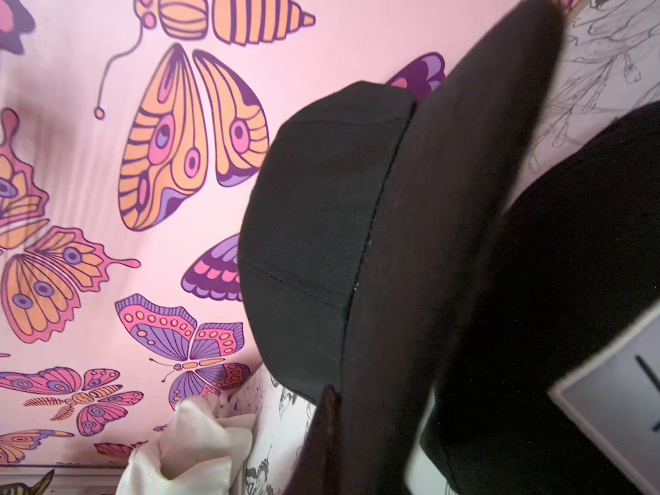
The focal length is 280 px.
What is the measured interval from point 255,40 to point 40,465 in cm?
91.1

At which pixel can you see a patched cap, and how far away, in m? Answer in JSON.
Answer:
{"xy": [599, 214], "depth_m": 0.096}

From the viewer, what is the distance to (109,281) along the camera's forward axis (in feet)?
1.18

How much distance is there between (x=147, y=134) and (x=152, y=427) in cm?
59.5

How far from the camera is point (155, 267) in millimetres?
352

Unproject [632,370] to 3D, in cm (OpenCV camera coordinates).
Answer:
(8.8, 3.3, 7.6)

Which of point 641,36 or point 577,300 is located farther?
point 641,36

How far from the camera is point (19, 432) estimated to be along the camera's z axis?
551 mm

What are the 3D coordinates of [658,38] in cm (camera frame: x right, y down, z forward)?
(19.0, -11.3, 14.8)

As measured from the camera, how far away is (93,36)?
21.6cm

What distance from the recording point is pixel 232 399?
0.50 metres

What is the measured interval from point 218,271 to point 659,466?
374 mm

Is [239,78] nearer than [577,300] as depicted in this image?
No

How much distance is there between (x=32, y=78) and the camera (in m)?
0.23

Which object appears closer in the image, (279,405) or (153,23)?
(153,23)

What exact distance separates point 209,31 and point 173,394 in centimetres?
55.2

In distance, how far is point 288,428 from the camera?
321 mm

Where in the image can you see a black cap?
(328,222)

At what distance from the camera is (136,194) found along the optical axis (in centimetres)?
29.4
